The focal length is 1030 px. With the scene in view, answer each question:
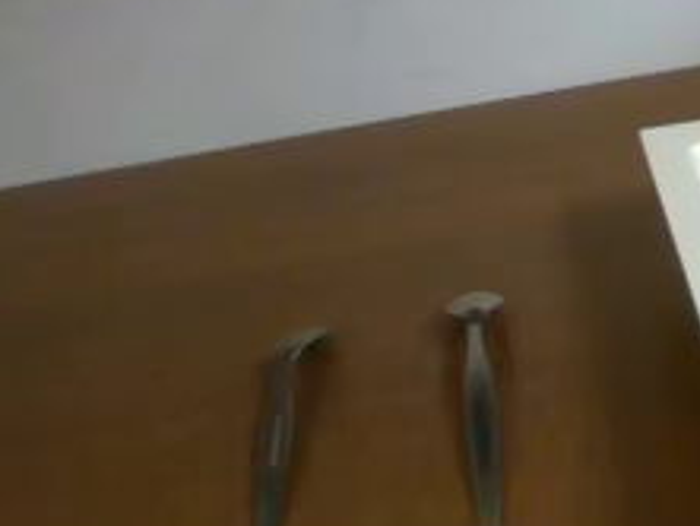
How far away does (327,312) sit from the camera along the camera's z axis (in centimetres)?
45.5

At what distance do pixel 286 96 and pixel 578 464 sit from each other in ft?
1.151

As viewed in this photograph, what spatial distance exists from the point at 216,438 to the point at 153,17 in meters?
0.302

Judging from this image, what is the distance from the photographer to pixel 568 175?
1.667ft

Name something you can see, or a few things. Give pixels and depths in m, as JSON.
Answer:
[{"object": "small spoons", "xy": [283, 442], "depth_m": 0.385}]

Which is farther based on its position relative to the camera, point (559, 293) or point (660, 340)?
point (559, 293)

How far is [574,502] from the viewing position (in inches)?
12.78

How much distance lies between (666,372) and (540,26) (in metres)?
0.284

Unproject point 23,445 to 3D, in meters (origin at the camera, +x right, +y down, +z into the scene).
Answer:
(-0.129, 0.073, 0.426)

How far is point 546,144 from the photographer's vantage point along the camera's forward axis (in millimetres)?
545

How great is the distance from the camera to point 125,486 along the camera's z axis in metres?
0.388

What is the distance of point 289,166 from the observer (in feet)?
1.959

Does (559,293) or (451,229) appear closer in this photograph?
(559,293)

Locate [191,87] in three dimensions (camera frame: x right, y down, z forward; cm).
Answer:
(-9.2, -10.5, 62.8)

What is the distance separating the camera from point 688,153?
16.03 inches

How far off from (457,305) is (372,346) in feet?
0.131

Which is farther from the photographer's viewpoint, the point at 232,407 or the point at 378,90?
the point at 378,90

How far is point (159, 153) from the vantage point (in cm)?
65.1
